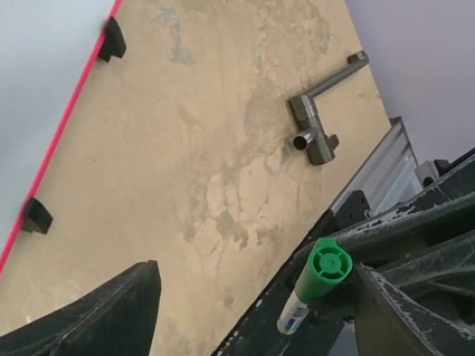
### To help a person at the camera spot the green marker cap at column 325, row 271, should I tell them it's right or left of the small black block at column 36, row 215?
right

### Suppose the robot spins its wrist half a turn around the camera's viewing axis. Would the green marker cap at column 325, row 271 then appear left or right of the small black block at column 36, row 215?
left

